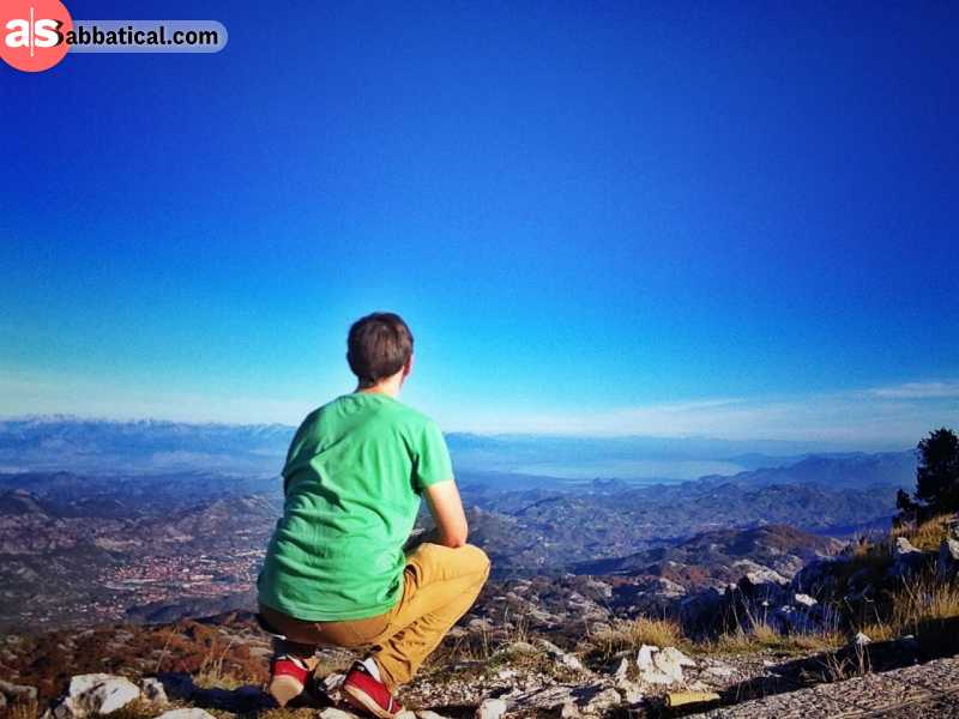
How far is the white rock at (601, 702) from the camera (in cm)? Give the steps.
Endpoints: (583, 711), (619, 693)
Actual size: about 27.5 cm
Size in the image = sqrt((619 - 583)^2 + (711 - 693)^2) = 40 px
Focal length: about 560 px
Distance = focal length * actual size / size in the image = 560 * 27.5 / 40 = 385.0 cm
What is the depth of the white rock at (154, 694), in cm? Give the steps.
Endpoints: (155, 677), (155, 705)
Actual size: about 20.0 cm
Size in the image = 705 - 677 = 28 px
Distance = focal length * actual size / size in the image = 560 * 20.0 / 28 = 400.0 cm
